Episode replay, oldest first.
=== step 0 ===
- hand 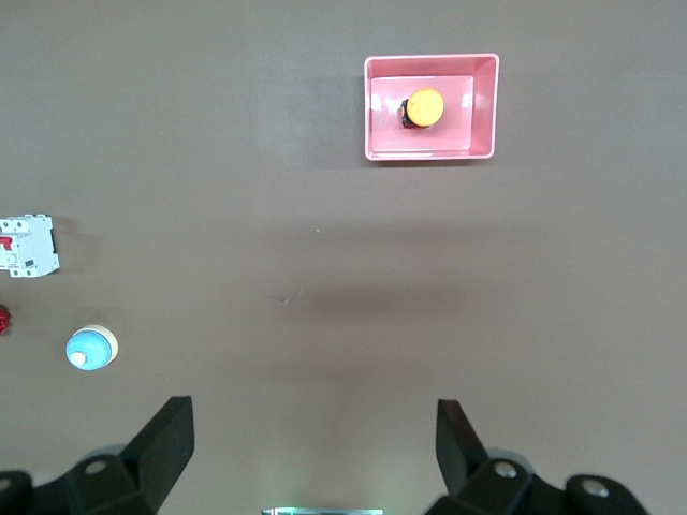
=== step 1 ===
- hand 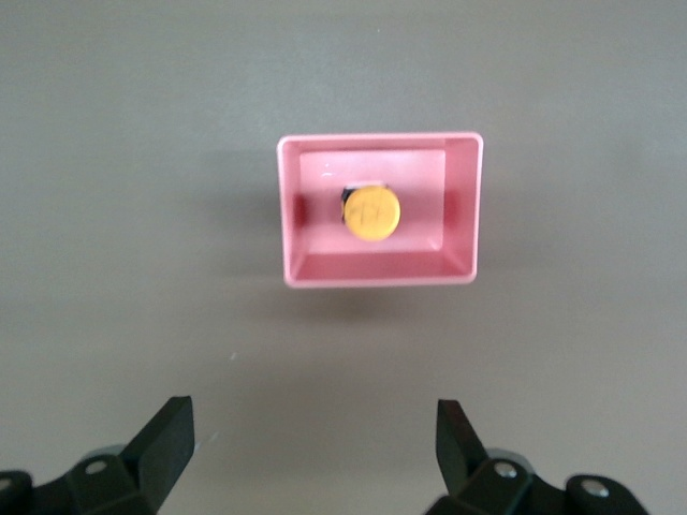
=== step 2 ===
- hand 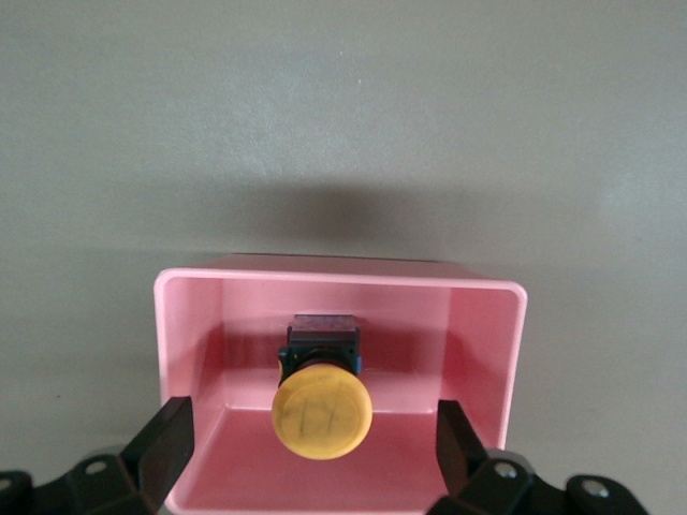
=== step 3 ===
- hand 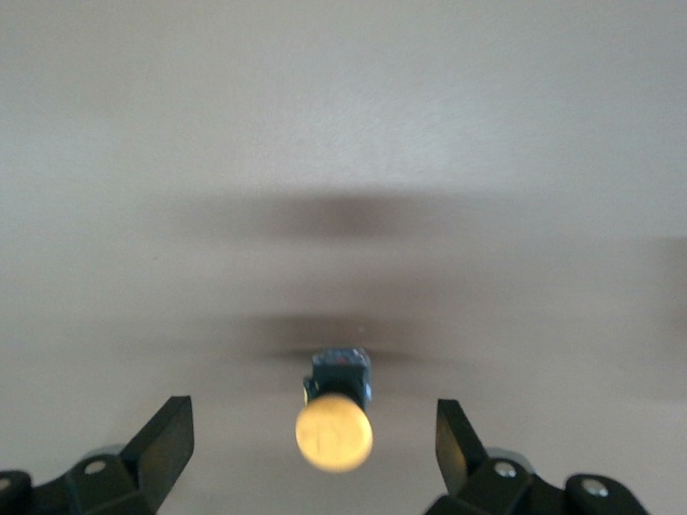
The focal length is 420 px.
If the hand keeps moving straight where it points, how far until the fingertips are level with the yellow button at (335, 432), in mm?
Roughly 41 mm.
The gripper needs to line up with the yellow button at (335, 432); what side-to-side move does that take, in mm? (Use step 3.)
6 mm to the right.
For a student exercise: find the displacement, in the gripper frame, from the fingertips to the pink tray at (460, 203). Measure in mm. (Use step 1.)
104 mm to the right / 84 mm up / 176 mm forward.
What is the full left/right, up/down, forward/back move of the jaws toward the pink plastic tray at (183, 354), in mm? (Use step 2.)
57 mm to the left / 19 mm up / 12 mm forward.
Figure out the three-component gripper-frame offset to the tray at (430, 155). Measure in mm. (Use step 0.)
116 mm to the right / 146 mm up / 360 mm forward.
